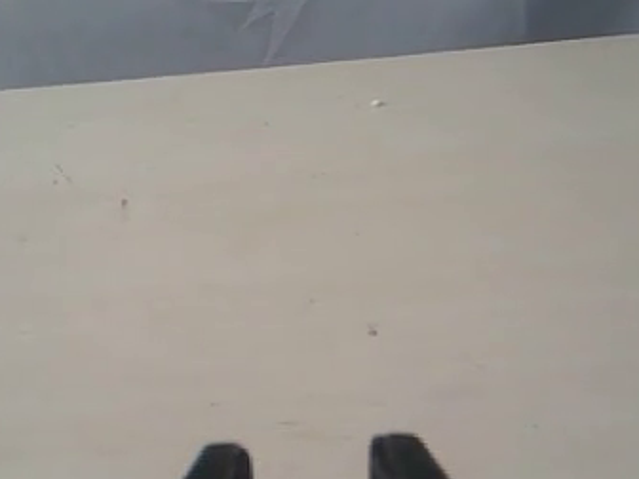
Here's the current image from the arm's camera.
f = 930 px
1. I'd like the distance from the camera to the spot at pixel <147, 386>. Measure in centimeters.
The spot at pixel <147, 386> sits about 37.9 cm away.
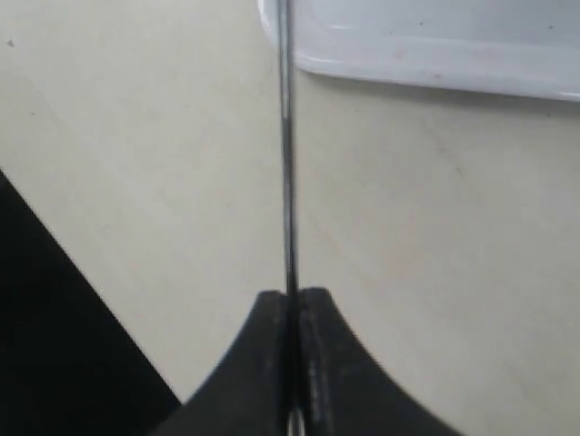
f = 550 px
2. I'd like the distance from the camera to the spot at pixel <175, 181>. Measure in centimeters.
The spot at pixel <175, 181> sits about 23.8 cm away.
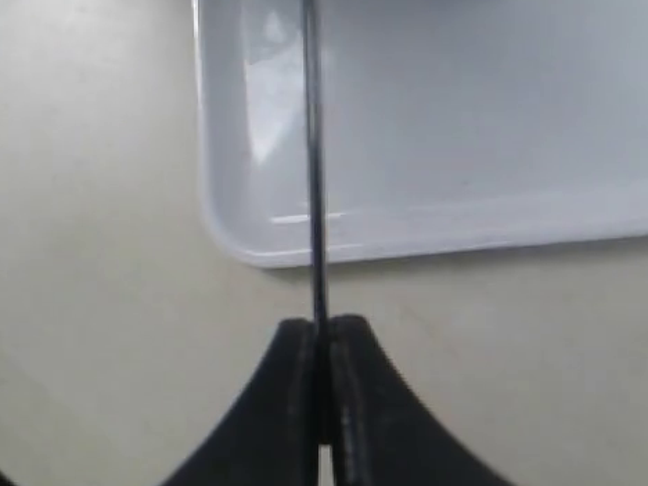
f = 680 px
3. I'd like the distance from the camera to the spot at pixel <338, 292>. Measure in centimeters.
The spot at pixel <338, 292> sits about 26.6 cm away.
